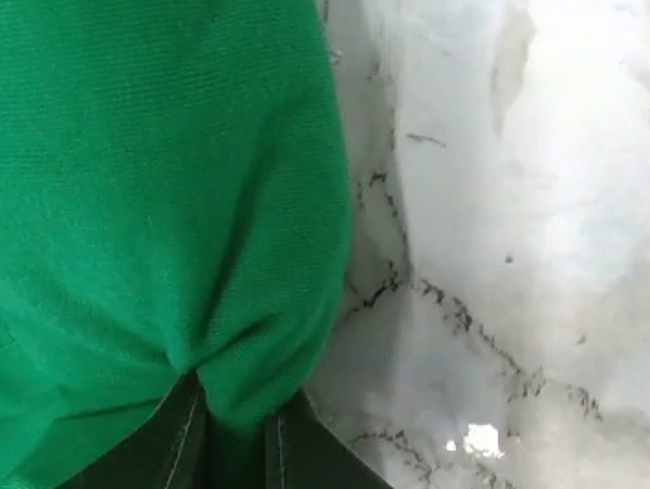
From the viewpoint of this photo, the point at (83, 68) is 9.6 centimetres away.
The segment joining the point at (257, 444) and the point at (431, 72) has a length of 7.1 centimetres.
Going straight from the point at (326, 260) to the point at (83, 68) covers 4.6 centimetres.
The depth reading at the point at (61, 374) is 13.5 centimetres.
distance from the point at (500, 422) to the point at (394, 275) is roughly 3.6 centimetres
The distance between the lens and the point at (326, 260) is 11.4 centimetres.
